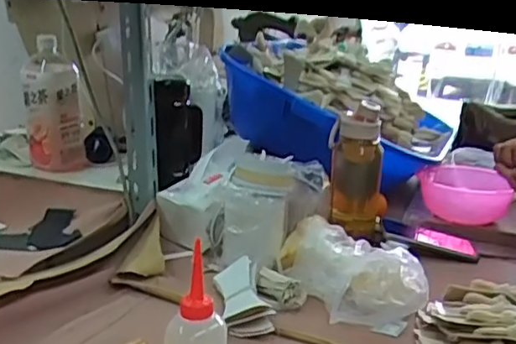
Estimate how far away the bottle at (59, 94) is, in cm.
107.3
